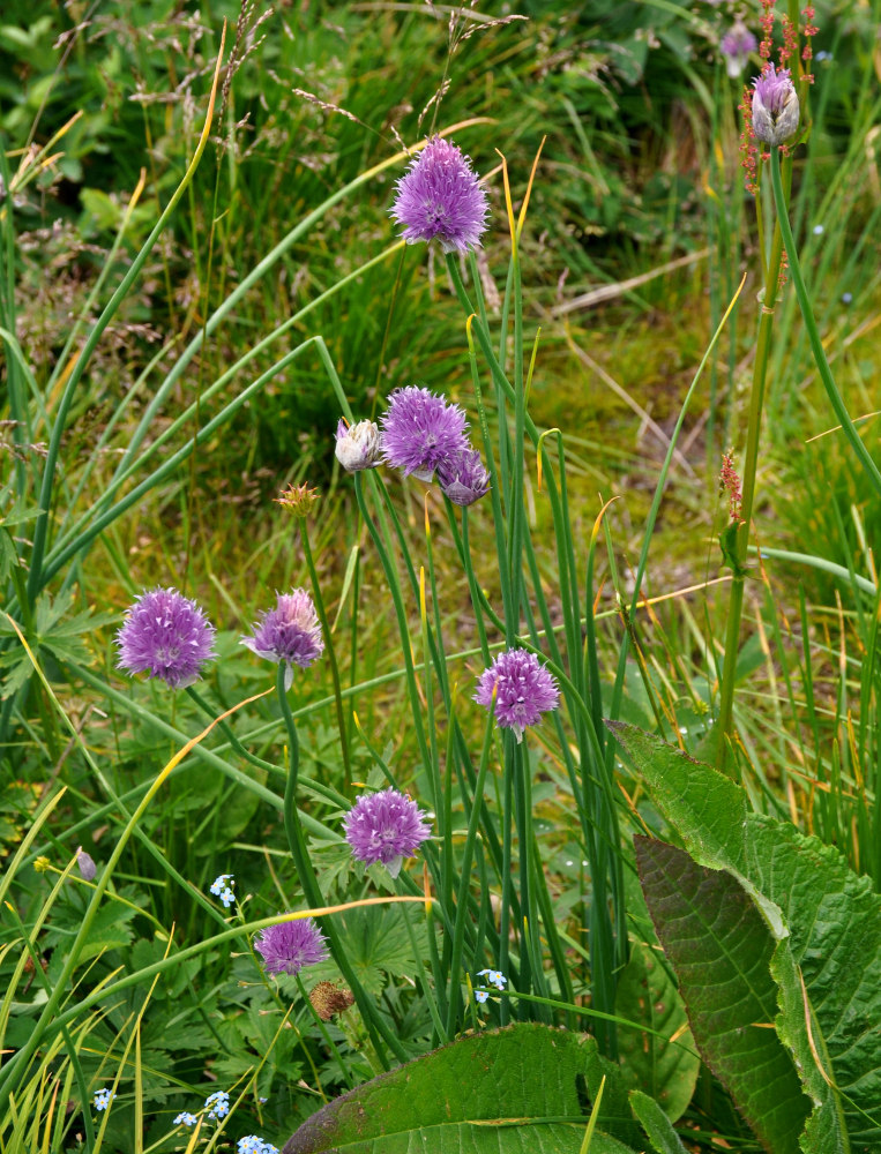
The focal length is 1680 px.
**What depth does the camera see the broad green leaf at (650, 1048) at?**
About 55.0 centimeters.

